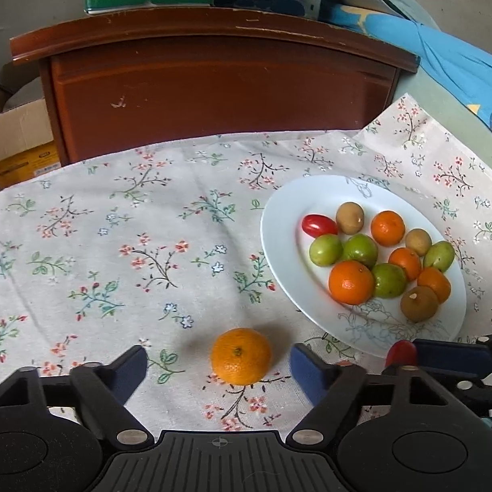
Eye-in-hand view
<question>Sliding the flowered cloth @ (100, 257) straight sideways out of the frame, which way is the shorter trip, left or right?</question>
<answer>left</answer>
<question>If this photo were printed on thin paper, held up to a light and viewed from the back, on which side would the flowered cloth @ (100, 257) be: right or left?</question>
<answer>right</answer>
